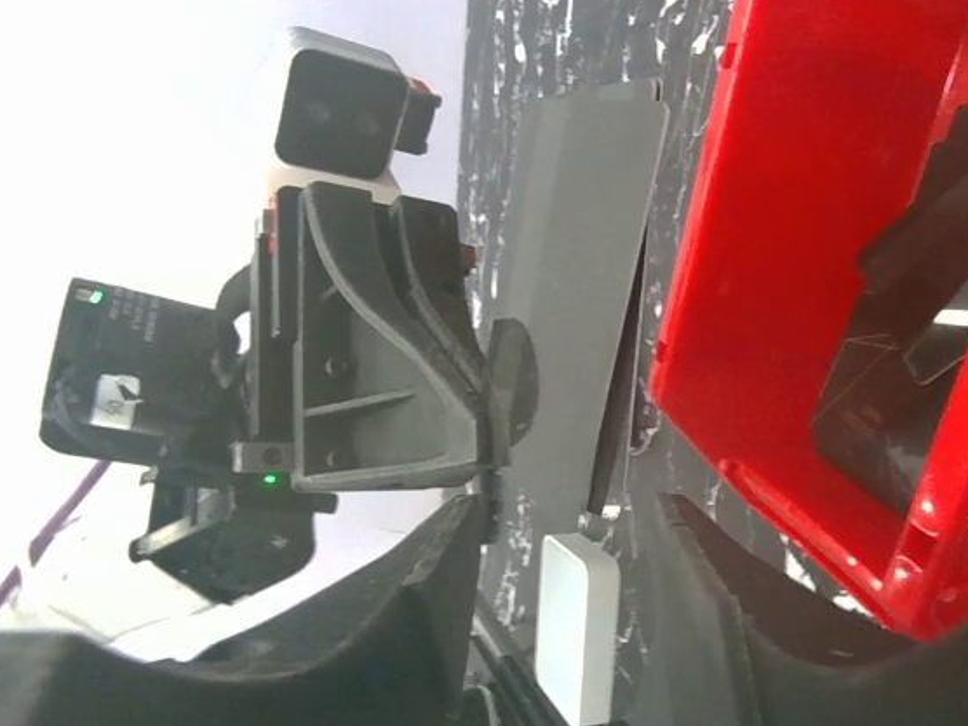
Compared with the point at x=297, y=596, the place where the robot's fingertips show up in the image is higher.
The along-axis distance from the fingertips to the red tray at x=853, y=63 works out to 13.5 centimetres.
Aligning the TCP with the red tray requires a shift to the right.
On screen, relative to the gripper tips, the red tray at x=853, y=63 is higher.
